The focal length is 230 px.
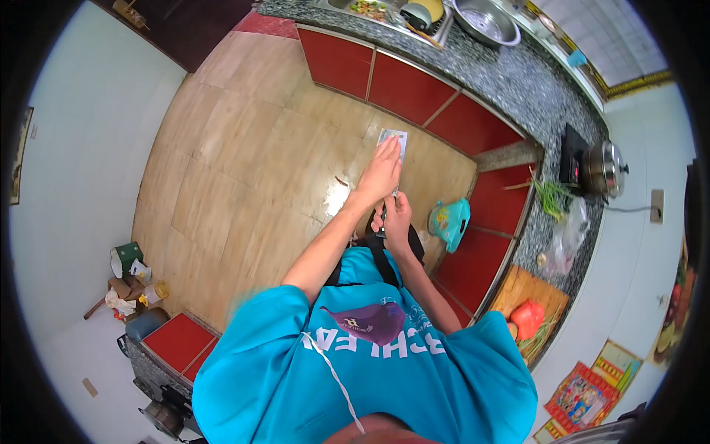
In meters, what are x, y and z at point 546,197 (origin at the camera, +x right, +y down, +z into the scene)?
(0.749, -0.079, 0.651)

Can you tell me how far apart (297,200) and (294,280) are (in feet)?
3.515

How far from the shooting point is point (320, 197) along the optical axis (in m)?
1.399

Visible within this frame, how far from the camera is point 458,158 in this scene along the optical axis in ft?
4.430

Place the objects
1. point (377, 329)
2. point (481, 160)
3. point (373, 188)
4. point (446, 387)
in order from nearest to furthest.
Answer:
point (446, 387) → point (377, 329) → point (373, 188) → point (481, 160)

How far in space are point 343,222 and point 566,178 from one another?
36.97 inches

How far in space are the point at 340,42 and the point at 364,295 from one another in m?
0.971

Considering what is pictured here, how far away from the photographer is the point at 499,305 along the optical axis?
69.1cm

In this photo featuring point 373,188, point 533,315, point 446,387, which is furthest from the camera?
point 533,315

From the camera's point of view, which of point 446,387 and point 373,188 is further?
point 373,188

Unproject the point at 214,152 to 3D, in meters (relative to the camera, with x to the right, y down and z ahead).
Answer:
(-0.992, -0.453, 1.317)

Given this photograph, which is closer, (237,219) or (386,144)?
(386,144)

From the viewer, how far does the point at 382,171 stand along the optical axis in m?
0.470

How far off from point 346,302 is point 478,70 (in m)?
0.907

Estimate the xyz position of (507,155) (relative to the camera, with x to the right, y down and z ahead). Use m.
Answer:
(0.837, -0.343, 1.012)

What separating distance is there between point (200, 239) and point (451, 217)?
1.685 m

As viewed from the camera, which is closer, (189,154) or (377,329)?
(377,329)

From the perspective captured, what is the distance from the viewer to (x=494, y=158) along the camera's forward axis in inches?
44.81

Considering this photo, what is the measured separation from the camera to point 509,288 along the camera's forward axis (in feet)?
2.253

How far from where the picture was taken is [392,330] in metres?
0.308

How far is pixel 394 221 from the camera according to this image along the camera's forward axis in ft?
1.547

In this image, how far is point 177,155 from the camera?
1298 mm

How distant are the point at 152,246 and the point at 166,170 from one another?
2.199ft
